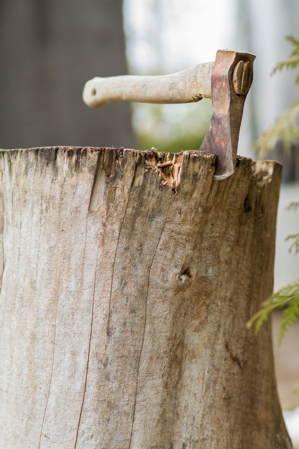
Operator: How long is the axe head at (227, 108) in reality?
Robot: 15.0 centimetres
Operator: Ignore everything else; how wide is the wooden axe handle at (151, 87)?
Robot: 3.6 centimetres
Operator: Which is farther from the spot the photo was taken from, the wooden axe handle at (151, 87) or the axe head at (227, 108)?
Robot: The wooden axe handle
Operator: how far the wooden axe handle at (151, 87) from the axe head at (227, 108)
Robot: 17.5 centimetres
